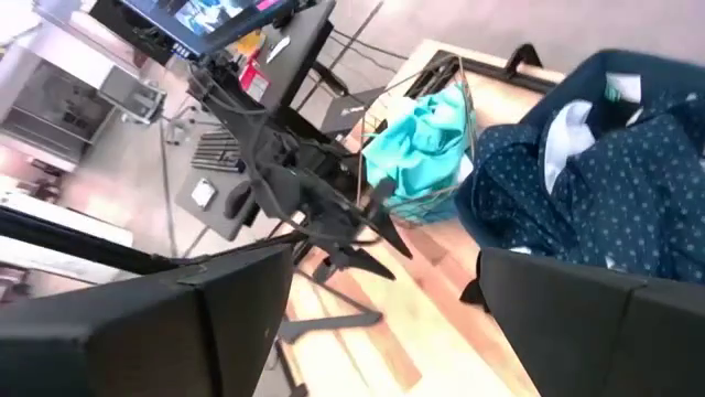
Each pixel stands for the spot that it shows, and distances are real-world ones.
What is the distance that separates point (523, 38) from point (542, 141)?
1.795 metres

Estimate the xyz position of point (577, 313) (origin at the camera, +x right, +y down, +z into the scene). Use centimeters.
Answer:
(4.6, 2.4, 7.3)

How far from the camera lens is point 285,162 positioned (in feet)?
1.635

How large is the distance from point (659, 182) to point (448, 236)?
12.94 inches

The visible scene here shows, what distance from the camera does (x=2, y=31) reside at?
12.733 ft

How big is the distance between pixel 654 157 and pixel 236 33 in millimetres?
1140

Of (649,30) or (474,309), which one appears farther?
(649,30)

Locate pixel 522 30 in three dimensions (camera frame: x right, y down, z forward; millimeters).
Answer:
(913, -920, 1916)

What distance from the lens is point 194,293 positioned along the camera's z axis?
0.194 feet

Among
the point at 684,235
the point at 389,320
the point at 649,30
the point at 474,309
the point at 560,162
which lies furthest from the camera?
the point at 649,30

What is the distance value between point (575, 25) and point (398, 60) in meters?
1.125

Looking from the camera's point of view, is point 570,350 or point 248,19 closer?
point 570,350

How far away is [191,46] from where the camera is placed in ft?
4.347

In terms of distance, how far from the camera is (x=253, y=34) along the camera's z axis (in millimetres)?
1329

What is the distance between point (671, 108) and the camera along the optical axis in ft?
1.301

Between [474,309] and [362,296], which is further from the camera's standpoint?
[362,296]

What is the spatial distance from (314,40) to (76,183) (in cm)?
562.9

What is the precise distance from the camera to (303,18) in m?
1.203

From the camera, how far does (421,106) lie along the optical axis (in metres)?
0.623

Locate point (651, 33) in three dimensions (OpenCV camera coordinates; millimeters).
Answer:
(1217, -680, 1444)

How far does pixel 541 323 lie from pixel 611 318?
21 millimetres

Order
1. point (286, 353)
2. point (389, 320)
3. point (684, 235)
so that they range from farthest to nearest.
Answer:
1. point (286, 353)
2. point (389, 320)
3. point (684, 235)

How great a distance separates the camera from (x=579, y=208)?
383 mm
